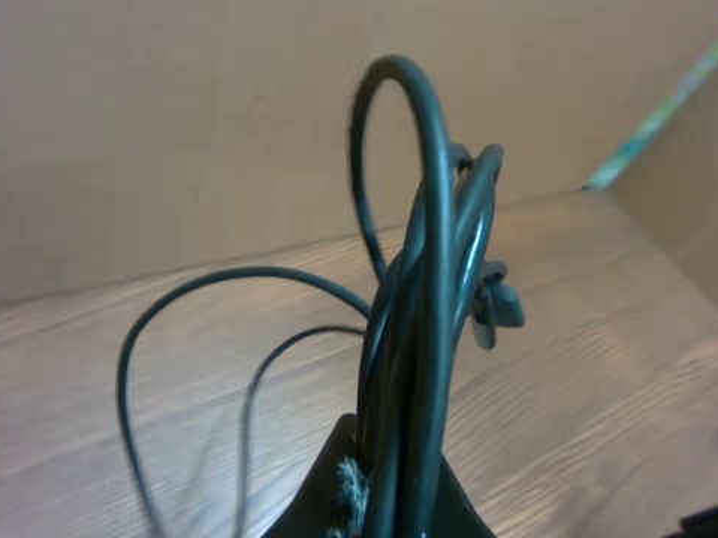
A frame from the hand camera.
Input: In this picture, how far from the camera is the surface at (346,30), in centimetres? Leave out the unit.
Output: 44.3
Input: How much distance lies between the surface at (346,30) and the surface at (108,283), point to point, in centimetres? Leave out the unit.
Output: 36.2
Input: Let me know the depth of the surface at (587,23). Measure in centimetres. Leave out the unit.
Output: 59.5
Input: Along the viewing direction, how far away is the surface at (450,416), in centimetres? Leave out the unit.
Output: 56.6
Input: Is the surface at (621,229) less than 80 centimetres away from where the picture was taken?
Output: No
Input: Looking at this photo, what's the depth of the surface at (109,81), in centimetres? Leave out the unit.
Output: 37.9
